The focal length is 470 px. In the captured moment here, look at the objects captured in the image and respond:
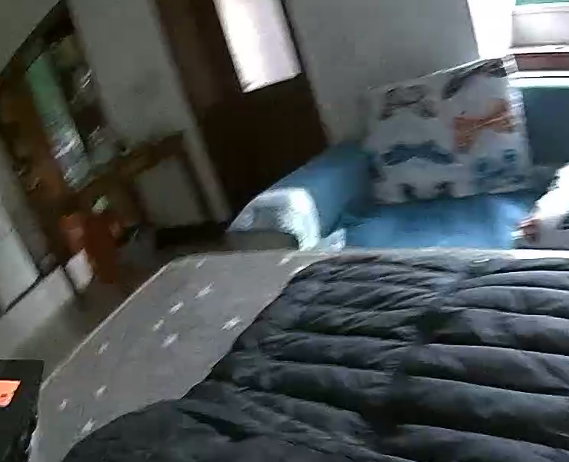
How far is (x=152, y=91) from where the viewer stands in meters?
2.845

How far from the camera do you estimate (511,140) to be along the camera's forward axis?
1517mm

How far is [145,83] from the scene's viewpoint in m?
2.849

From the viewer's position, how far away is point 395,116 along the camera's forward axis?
5.786ft

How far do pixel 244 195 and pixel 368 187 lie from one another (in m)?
1.217

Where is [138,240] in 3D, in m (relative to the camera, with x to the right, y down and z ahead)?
(-1.066, 0.020, 3.373)

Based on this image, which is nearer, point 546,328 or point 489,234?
point 546,328

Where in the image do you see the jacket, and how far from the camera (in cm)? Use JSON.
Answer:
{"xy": [454, 371], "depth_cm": 32.4}

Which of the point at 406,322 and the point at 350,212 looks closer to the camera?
the point at 406,322

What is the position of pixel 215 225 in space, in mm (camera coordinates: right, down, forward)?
(-456, -48, 3143)

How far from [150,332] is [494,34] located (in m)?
1.874

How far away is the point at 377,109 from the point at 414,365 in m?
1.603

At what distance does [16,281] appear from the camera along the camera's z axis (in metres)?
3.657

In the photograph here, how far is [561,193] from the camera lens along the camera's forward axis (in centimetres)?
118.8

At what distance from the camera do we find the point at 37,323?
3220mm

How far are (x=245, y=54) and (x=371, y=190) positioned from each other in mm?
1356

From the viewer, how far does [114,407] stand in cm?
50.3
